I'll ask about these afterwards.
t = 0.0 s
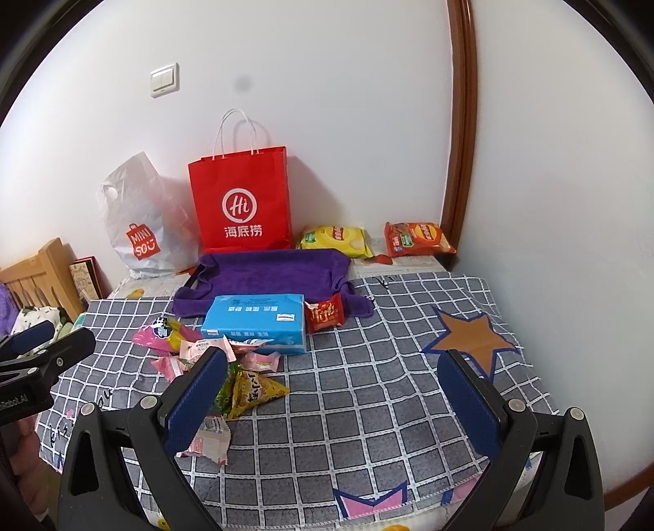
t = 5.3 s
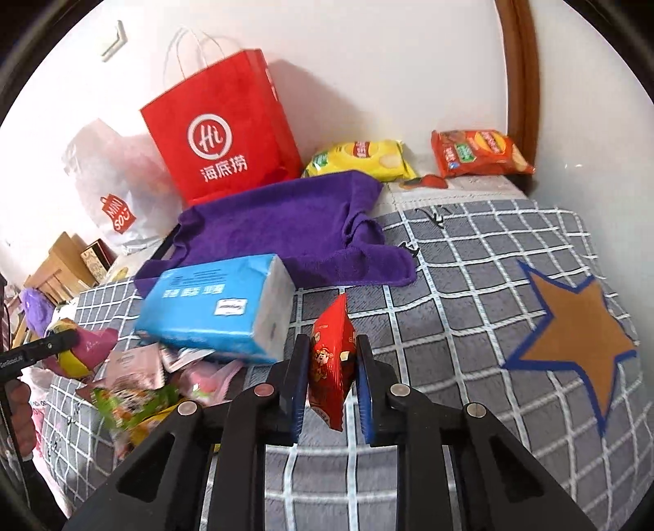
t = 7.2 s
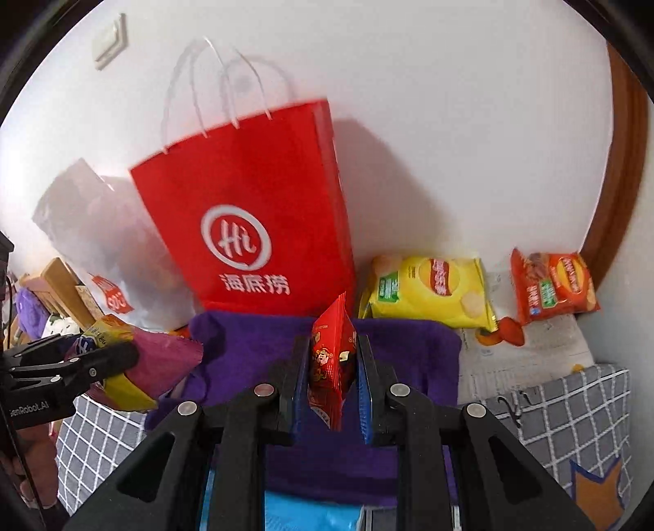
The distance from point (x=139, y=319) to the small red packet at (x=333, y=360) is 16.0 in.
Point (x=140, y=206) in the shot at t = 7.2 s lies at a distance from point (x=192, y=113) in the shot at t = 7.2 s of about 6.6 in.
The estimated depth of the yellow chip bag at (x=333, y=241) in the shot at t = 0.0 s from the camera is 24.9 in.
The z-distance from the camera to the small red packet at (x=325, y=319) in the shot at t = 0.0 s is 16.0 in.
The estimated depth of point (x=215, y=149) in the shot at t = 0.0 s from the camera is 21.4 in.
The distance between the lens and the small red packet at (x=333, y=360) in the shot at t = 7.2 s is 3.7 in.
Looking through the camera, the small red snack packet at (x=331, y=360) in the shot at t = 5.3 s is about 3.7 in away.
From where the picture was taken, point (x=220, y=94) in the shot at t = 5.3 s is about 10.8 in away.
